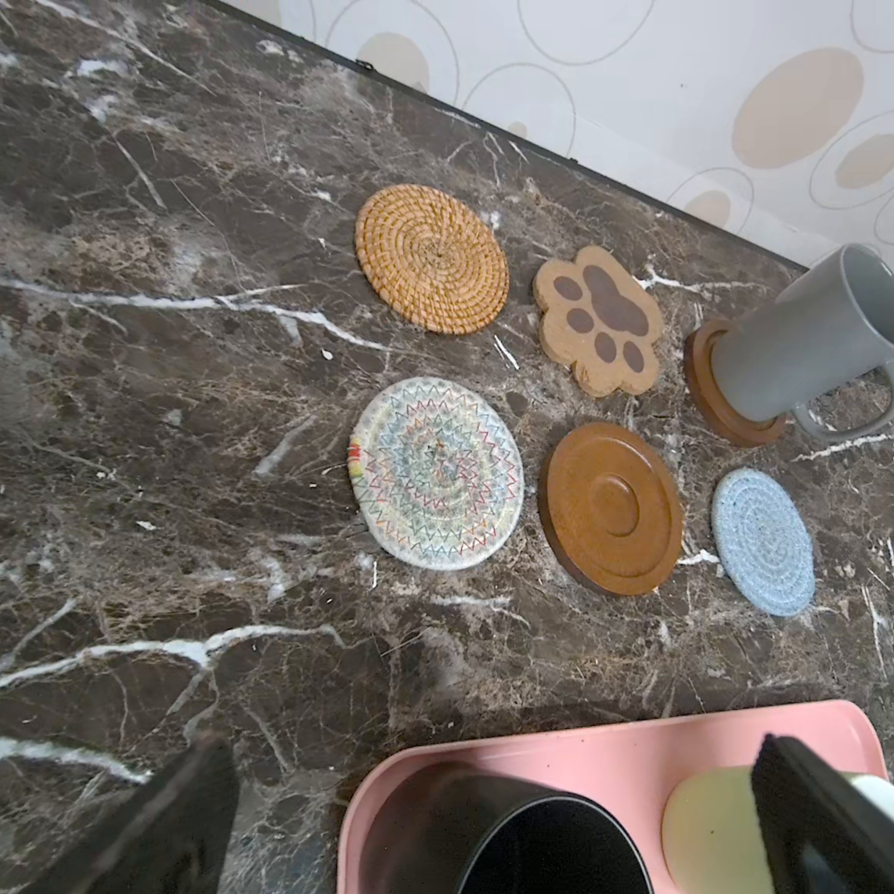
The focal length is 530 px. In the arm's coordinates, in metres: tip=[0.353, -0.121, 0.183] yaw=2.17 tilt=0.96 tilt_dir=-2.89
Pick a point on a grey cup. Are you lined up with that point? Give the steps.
Grey cup: at (834, 327)
Spot straight below the gripper: (323, 741)
Offset right in the image ≈ 0.283 m
Offset up in the image ≈ 0.230 m
Image right, in the arm's axes = (cos(yaw), sin(yaw)) = (cos(2.17), sin(2.17)) = (-0.564, 0.826)
Image up, in the arm's axes = (-sin(yaw), cos(yaw)) = (-0.826, -0.564)
Move = offset right × image right + offset up × image up = 0.283 × (-0.564, 0.826) + 0.230 × (-0.826, -0.564) = (-0.350, 0.104) m
Goal = tip + move = (0.353, -0.121) + (-0.350, 0.104) = (0.003, -0.017) m
Distance to move = √((-0.350)² + 0.104²) = 0.365 m
Lined up (within 0.02 m)? 0.365 ≥ 0.02, so no
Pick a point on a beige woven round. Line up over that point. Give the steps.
Beige woven round: at (427, 249)
Spot straight below the gripper: (323, 741)
Offset right in the image ≈ 0.031 m
Offset up in the image ≈ 0.272 m
Image right, in the arm's axes = (cos(yaw), sin(yaw)) = (cos(2.17), sin(2.17)) = (-0.564, 0.826)
Image up, in the arm's axes = (-sin(yaw), cos(yaw)) = (-0.826, -0.564)
Move = offset right × image right + offset up × image up = 0.031 × (-0.564, 0.826) + 0.272 × (-0.826, -0.564) = (-0.242, -0.128) m
Goal = tip + move = (0.353, -0.121) + (-0.242, -0.128) = (0.111, -0.249) m
Distance to move = √((-0.242)² + (-0.128)²) = 0.274 m
Lined up already (within 0.02 m)? 0.274 ≥ 0.02, so no
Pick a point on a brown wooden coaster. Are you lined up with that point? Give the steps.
Brown wooden coaster: at (610, 500)
Spot straight below the gripper: (323, 741)
Offset right in the image ≈ 0.165 m
Offset up in the image ≈ 0.130 m
Image right, in the arm's axes = (cos(yaw), sin(yaw)) = (cos(2.17), sin(2.17)) = (-0.564, 0.826)
Image up, in the arm's axes = (-sin(yaw), cos(yaw)) = (-0.826, -0.564)
Move = offset right × image right + offset up × image up = 0.165 × (-0.564, 0.826) + 0.130 × (-0.826, -0.564) = (-0.200, 0.063) m
Goal = tip + move = (0.353, -0.121) + (-0.200, 0.063) = (0.153, -0.058) m
Distance to move = √((-0.200)² + 0.063²) = 0.210 m
Lined up (within 0.02 m)? 0.210 ≥ 0.02, so no
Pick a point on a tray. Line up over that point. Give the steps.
Tray: at (621, 765)
Spot straight below the gripper: (323, 741)
Offset right in the image ≈ 0.164 m
Offset up in the image ≈ -0.015 m
Image right, in the arm's axes = (cos(yaw), sin(yaw)) = (cos(2.17), sin(2.17)) = (-0.564, 0.826)
Image up, in the arm's axes = (-sin(yaw), cos(yaw)) = (-0.826, -0.564)
Move = offset right × image right + offset up × image up = 0.164 × (-0.564, 0.826) + (-0.015) × (-0.826, -0.564) = (-0.080, 0.144) m
Goal = tip + move = (0.353, -0.121) + (-0.080, 0.144) = (0.273, 0.023) m
Distance to move = √((-0.080)² + 0.144²) = 0.165 m
Lined up already (within 0.02 m)? 0.165 ≥ 0.02, so no
